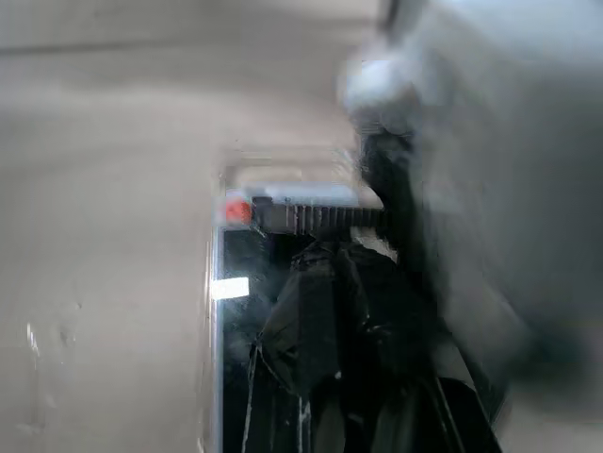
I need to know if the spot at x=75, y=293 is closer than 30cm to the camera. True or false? true
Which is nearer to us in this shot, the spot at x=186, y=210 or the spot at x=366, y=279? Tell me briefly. The spot at x=366, y=279 is nearer the lens.
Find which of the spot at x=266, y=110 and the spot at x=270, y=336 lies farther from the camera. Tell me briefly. the spot at x=266, y=110
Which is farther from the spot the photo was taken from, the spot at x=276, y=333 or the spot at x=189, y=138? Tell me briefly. It's the spot at x=189, y=138.
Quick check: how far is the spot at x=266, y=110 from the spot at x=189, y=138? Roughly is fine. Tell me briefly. I get 4cm.
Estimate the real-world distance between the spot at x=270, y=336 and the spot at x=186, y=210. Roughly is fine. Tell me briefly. ~10cm
